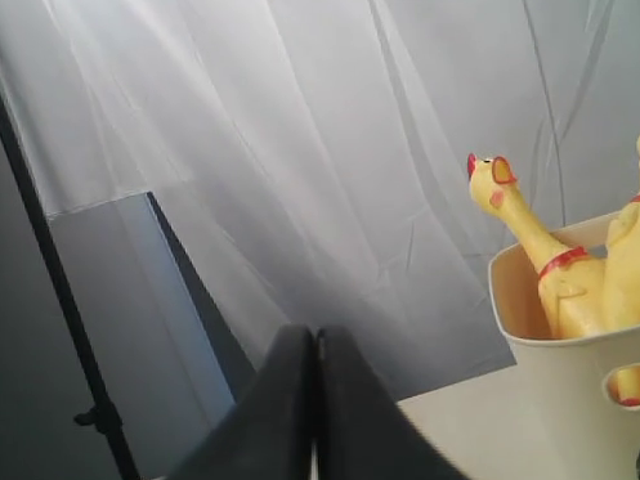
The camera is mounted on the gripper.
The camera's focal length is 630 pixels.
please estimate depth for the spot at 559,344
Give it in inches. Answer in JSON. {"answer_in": 15.3}
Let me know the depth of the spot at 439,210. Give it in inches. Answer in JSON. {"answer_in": 32.9}
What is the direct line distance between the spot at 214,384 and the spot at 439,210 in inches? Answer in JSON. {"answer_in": 22.4}
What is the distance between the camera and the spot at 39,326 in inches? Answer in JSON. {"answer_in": 46.5}
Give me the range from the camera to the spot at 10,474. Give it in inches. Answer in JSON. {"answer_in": 50.7}
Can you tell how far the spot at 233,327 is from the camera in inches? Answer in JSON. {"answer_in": 40.1}
